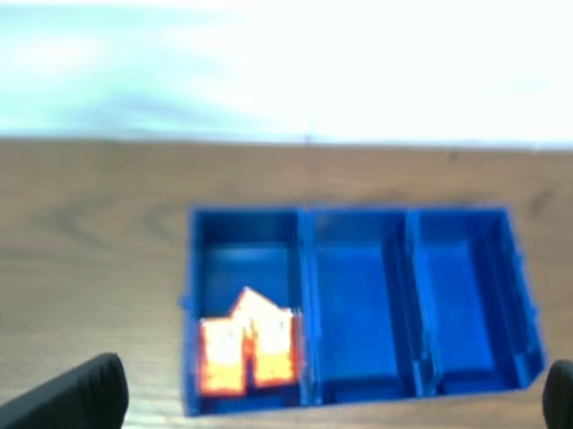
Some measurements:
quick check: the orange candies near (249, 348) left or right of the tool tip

Left

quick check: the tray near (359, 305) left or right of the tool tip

Right

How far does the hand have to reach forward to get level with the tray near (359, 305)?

29.3 cm

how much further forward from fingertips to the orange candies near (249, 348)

21.8 cm

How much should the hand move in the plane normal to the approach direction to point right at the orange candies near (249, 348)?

Left 8.1 cm; down 19.3 cm

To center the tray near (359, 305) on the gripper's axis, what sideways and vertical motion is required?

Right 1.6 cm; down 19.9 cm

